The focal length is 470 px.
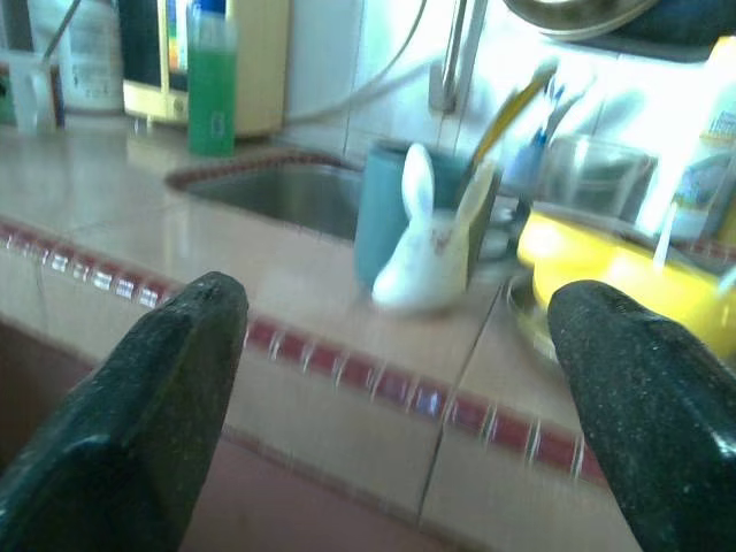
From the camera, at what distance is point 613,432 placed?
76 mm

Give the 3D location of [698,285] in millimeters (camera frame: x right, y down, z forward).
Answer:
(145, 8, 199)

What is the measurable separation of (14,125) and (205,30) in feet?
0.911

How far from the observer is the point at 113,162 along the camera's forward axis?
523 millimetres

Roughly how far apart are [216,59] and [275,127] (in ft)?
0.760

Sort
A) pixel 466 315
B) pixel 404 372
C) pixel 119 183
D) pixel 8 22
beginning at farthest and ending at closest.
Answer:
1. pixel 8 22
2. pixel 119 183
3. pixel 466 315
4. pixel 404 372

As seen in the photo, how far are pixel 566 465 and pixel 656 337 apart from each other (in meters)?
0.154

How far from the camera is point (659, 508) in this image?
2.58 inches

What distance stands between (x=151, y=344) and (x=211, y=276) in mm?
29

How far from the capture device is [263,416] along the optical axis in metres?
0.261

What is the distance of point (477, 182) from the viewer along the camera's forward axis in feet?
0.815

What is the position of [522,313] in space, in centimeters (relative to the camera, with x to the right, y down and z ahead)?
(8.9, 2.6, 26.3)

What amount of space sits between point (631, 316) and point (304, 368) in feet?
0.607

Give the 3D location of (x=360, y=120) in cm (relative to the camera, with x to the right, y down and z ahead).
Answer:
(-1.1, -25.3, 78.6)

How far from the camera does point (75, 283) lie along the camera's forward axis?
296mm

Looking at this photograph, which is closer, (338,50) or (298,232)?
(298,232)

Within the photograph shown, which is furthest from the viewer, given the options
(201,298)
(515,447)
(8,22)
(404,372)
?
(8,22)

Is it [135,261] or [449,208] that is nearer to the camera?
[449,208]

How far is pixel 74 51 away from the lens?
74.8cm

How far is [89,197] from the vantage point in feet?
1.330

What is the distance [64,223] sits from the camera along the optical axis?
345mm

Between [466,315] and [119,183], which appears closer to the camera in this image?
[466,315]

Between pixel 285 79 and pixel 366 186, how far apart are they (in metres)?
0.618
